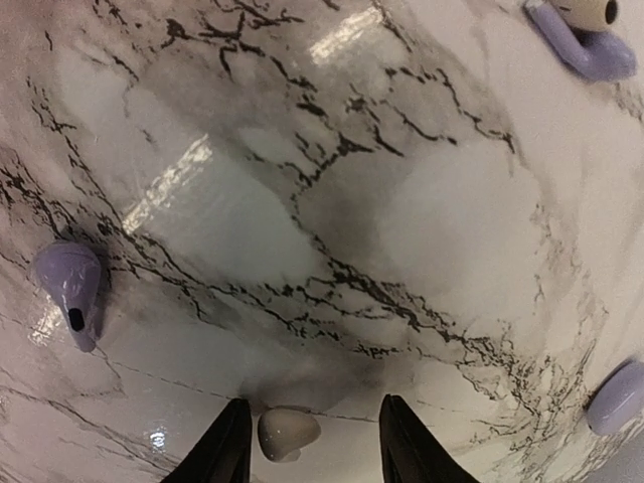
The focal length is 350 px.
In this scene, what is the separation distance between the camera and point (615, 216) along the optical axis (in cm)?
8.6

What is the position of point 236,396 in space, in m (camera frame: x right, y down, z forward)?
(-0.022, 0.046, 0.092)

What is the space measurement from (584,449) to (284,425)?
0.255 meters

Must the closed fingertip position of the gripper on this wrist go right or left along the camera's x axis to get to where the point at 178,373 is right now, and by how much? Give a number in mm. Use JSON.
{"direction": "left", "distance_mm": 39}

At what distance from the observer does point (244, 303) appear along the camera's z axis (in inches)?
3.14

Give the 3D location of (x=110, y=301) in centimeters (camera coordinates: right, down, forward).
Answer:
(-5.0, 1.5, 7.5)

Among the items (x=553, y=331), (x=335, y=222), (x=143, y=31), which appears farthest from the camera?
(x=553, y=331)

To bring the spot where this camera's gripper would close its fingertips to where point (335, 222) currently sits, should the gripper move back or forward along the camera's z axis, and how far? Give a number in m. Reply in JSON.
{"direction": "back", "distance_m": 0.019}

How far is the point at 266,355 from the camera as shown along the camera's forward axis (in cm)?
8.7

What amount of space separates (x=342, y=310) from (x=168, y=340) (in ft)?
0.149

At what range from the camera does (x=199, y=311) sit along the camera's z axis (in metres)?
0.079

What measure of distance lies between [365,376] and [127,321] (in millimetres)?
68

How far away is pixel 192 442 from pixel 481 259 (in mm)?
108

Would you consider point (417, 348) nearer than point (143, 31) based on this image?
No

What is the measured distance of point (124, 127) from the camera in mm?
60

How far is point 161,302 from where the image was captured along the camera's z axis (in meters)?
0.077

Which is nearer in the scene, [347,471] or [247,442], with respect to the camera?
[247,442]

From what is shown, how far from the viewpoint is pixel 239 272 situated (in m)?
0.076

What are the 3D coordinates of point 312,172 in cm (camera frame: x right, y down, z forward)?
(0.0, -1.4, 6.9)

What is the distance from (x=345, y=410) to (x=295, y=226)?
6.4 centimetres

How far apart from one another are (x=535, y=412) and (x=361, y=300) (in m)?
0.120

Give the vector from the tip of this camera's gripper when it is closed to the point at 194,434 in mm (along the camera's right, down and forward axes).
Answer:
(-41, 13, 5)

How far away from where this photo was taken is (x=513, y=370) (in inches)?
4.19

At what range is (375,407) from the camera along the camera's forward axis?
0.335ft

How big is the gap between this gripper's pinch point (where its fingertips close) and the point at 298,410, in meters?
0.007

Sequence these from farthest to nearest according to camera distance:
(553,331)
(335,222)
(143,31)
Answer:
1. (553,331)
2. (335,222)
3. (143,31)

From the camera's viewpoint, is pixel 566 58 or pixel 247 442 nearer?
pixel 566 58
